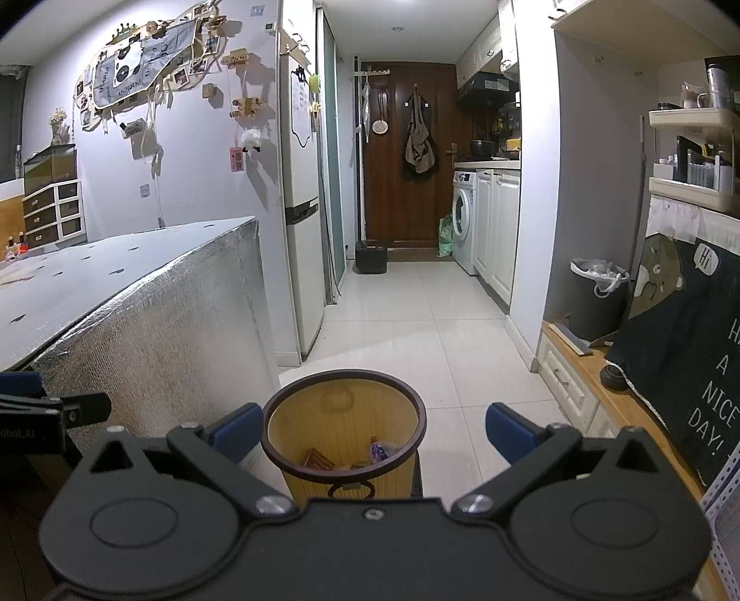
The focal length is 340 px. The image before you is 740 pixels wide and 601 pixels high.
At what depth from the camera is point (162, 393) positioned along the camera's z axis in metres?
0.382

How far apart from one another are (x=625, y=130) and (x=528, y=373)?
1156mm

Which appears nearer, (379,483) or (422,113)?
(379,483)

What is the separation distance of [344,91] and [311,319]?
2190 mm

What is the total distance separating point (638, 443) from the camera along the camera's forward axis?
0.068m

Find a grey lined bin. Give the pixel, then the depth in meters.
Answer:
(596,295), 1.071 meters

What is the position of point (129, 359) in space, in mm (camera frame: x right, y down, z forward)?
(-283, 44, 316)

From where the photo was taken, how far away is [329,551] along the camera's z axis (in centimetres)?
4.4

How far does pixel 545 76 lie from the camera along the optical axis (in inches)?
40.16

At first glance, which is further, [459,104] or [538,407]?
[459,104]

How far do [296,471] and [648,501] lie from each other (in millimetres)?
408

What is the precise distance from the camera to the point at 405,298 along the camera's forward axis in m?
2.314

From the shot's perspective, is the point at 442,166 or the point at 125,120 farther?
the point at 442,166

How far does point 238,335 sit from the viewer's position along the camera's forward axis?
625mm

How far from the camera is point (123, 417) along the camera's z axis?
0.298 metres

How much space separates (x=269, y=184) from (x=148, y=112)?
0.727m

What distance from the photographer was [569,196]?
43.92 inches

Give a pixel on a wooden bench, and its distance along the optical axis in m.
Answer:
(619, 396), 0.856 m

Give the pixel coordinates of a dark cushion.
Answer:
(694, 342)

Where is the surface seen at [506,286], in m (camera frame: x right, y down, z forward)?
(0.750, -0.201, 1.904)
